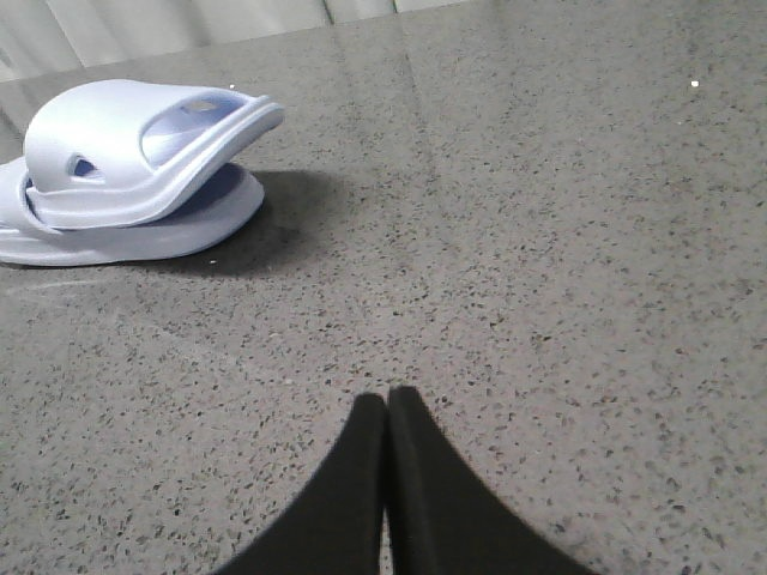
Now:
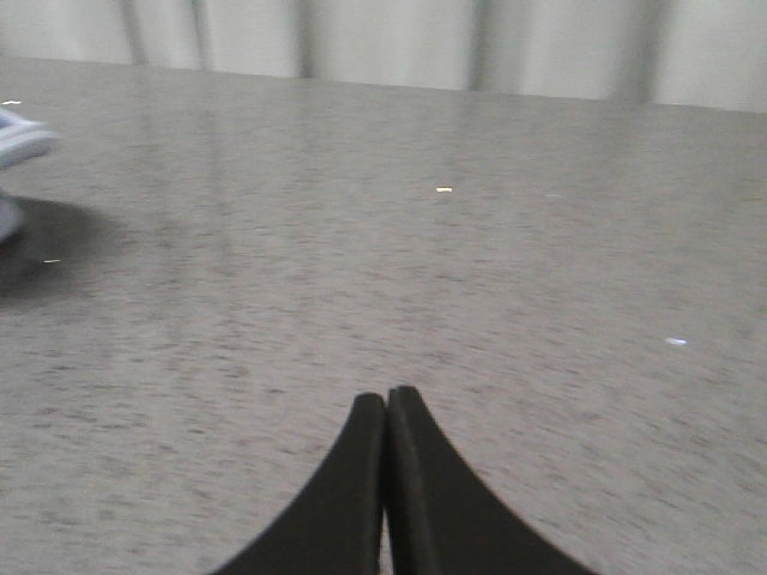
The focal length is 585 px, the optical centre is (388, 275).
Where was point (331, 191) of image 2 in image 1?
[553, 111]
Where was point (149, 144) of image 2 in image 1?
[358, 100]
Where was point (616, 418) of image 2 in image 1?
out of view
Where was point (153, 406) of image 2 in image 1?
[421, 357]
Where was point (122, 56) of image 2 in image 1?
[315, 20]
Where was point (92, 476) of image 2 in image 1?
hidden
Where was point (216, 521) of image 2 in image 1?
[509, 472]
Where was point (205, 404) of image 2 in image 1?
[470, 352]
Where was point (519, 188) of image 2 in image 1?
out of view
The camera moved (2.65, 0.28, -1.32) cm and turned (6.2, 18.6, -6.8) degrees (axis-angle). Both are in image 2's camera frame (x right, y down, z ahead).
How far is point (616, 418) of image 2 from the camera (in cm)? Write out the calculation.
Same point in image 1: out of view, so can't triangulate
Depth by eye: about 24.1 cm
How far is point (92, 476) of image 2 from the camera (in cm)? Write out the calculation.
Same point in image 1: hidden, so can't triangulate
Depth by eye: about 21.3 cm
